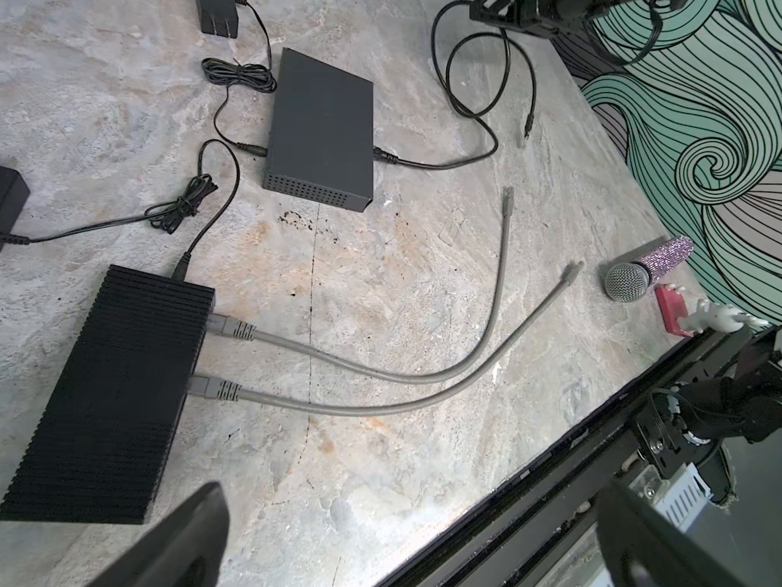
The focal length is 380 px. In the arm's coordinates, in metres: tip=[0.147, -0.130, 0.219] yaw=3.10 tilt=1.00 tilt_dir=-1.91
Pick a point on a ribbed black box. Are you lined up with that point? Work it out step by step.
Ribbed black box: at (111, 399)
Where the gripper would land if lowered straight down: (275, 492)
Offset right in the picture ≈ -0.106 m
Offset up in the picture ≈ 0.048 m
Picture right, in the arm's axes = (cos(yaw), sin(yaw)) = (cos(3.10), sin(3.10)) = (-0.999, 0.042)
Picture up, in the arm's axes = (-sin(yaw), cos(yaw)) = (-0.042, -0.999)
Move = offset right × picture right + offset up × picture up = -0.106 × (-0.999, 0.042) + 0.048 × (-0.042, -0.999) = (0.104, -0.052) m
Target = tip + move = (0.147, -0.130) + (0.104, -0.052) = (0.251, -0.182) m
Distance to move = √(0.104² + (-0.052)²) = 0.116 m
Lined up (within 0.02 m)? 0.116 ≥ 0.02, so no
